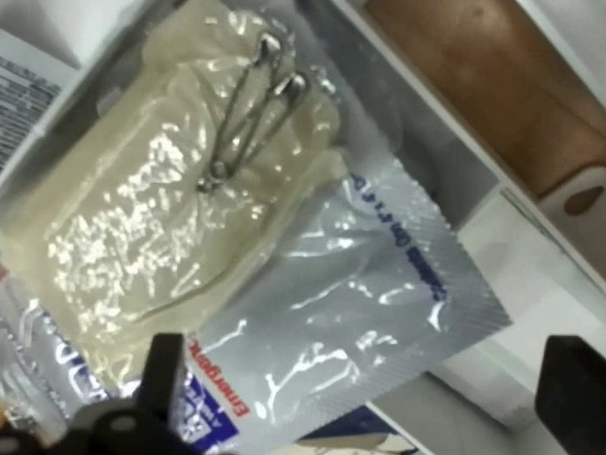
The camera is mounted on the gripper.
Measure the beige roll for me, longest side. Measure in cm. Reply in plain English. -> around 9.6 cm
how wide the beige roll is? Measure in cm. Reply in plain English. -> It's about 5.5 cm across.
